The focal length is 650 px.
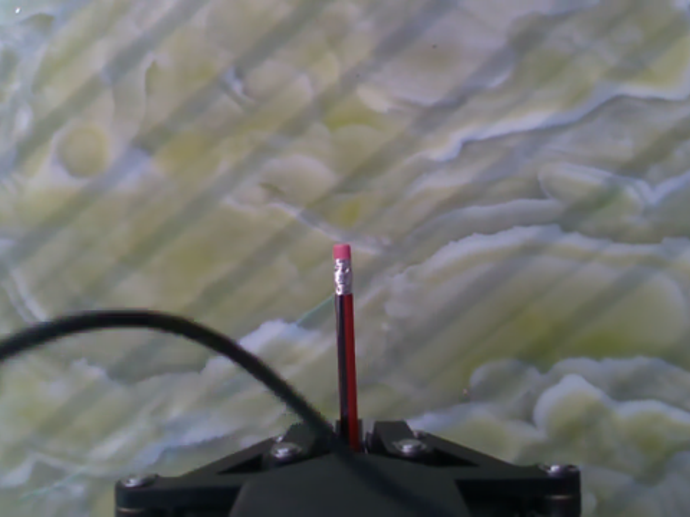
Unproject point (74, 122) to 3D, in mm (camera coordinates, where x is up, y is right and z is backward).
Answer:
(68, -136, -331)

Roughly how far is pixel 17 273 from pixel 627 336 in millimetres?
303

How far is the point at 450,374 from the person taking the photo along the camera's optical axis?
0.315 m

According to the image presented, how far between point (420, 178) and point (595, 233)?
0.087 meters

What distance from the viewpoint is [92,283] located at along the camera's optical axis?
1.092 feet

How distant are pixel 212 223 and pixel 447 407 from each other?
0.147 m

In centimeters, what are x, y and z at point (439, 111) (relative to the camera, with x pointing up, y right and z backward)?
(7.1, 4.5, -31.2)

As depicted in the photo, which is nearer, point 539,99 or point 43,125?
point 539,99

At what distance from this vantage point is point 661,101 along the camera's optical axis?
301 mm

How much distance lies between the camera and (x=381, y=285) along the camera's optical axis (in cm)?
31.7

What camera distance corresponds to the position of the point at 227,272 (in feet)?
1.068

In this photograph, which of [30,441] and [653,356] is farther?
[30,441]

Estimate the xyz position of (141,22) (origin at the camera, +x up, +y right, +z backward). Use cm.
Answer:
(11.8, -10.1, -32.6)

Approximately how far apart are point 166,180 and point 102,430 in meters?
0.131

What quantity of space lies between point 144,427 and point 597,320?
0.229 metres

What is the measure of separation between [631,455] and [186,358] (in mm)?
221

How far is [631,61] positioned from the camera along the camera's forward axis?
11.88 inches

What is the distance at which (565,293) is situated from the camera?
30.8cm

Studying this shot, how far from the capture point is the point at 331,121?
31.8cm

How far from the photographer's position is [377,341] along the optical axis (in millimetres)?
318
